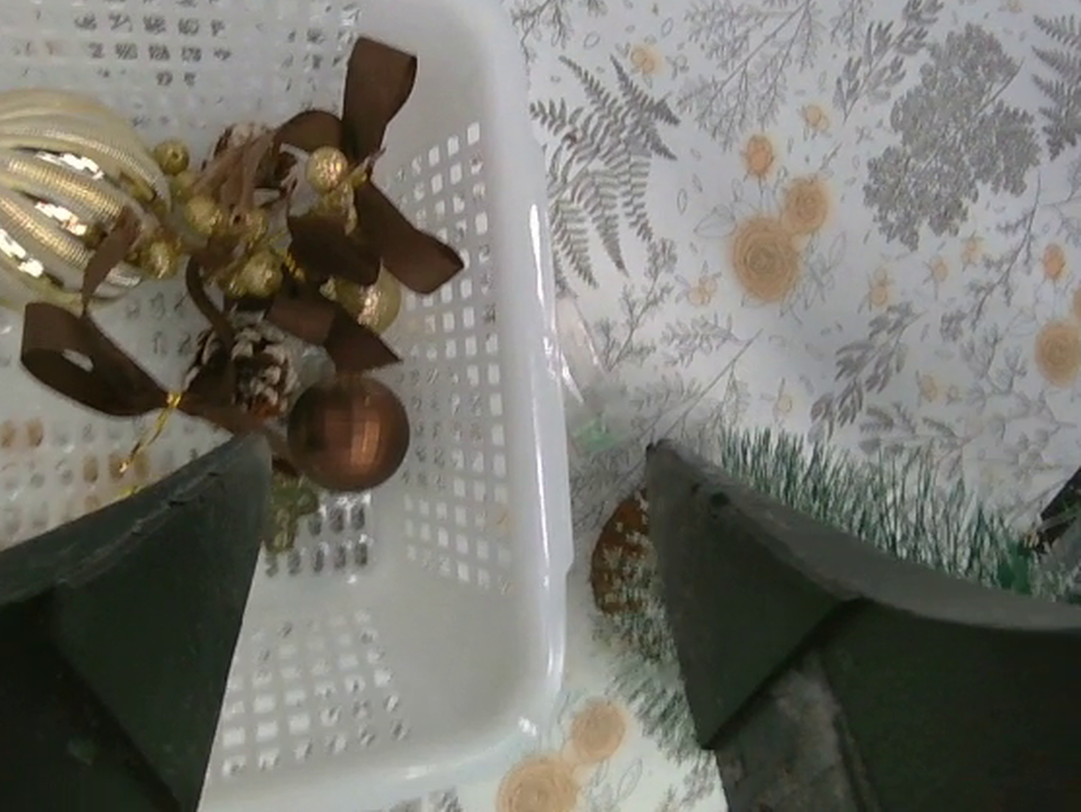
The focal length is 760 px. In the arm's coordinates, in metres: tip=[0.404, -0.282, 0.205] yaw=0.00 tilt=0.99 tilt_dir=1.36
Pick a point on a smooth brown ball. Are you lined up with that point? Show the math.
Smooth brown ball: pixel (350, 428)
Where the gripper would land if lowered vertically: (342, 434)
Gap right in the image ~ 0.002 m
Gap up in the image ~ 0.002 m
Image right, in the arm's axes = (cos(yaw), sin(yaw)) = (cos(0.00), sin(0.00)) = (1.000, 0.000)
Image up, in the arm's axes = (-sin(yaw), cos(yaw)) = (0.000, 1.000)
Move = gap right * image right + gap up * image up = 0.002 * (1.000, 0.000) + 0.002 * (0.000, 1.000) = (0.002, 0.002) m
New position = tip + move = (0.404, -0.282) + (0.002, 0.002) = (0.406, -0.280) m
Length of the move = sqrt(0.002**2 + 0.002**2) = 0.003 m
Lined up (within 0.02 m)? 0.003 < 0.02, so yes
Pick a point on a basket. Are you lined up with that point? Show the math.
Basket: pixel (396, 665)
Where the gripper would land if lowered vertically: (342, 434)
Gap right in the image ~ 0.021 m
Gap up in the image ~ -0.085 m
Image right, in the arm's axes = (cos(yaw), sin(yaw)) = (cos(0.00), sin(0.00)) = (1.000, 0.000)
Image up, in the arm's axes = (-sin(yaw), cos(yaw)) = (0.000, 1.000)
Move = gap right * image right + gap up * image up = 0.021 * (1.000, 0.000) + (-0.085) * (0.000, 1.000) = (0.021, -0.085) m
New position = tip + move = (0.404, -0.282) + (0.021, -0.085) = (0.425, -0.367) m
Length of the move = sqrt(0.021**2 + (-0.085)**2) = 0.088 m
Lined up (within 0.02 m)? 0.088 >= 0.02, so no
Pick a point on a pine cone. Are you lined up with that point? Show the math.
Pine cone: pixel (268, 383)
Where the gripper would land if lowered vertically: (342, 434)
Gap right in the image ~ -0.028 m
Gap up in the image ~ 0.018 m
Image right, in the arm's axes = (cos(yaw), sin(yaw)) = (cos(0.00), sin(0.00)) = (1.000, 0.000)
Image up, in the arm's axes = (-sin(yaw), cos(yaw)) = (0.000, 1.000)
Move = gap right * image right + gap up * image up = -0.028 * (1.000, 0.000) + 0.018 * (0.000, 1.000) = (-0.028, 0.018) m
New position = tip + move = (0.404, -0.282) + (-0.028, 0.018) = (0.376, -0.264) m
Length of the move = sqrt((-0.028)**2 + 0.018**2) = 0.033 m
Lined up (within 0.02 m)? 0.033 >= 0.02, so no
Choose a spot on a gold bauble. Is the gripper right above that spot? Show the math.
Gold bauble: pixel (173, 146)
Where the gripper would land if lowered vertically: (342, 434)
Gap right in the image ~ -0.067 m
Gap up in the image ~ 0.112 m
Image right, in the arm's axes = (cos(yaw), sin(yaw)) = (cos(0.00), sin(0.00)) = (1.000, 0.000)
Image up, in the arm's axes = (-sin(yaw), cos(yaw)) = (0.000, 1.000)
Move = gap right * image right + gap up * image up = -0.067 * (1.000, 0.000) + 0.112 * (0.000, 1.000) = (-0.067, 0.112) m
New position = tip + move = (0.404, -0.282) + (-0.067, 0.112) = (0.337, -0.170) m
Length of the move = sqrt((-0.067)**2 + 0.112**2) = 0.131 m
Lined up (within 0.02 m)? 0.131 >= 0.02, so no
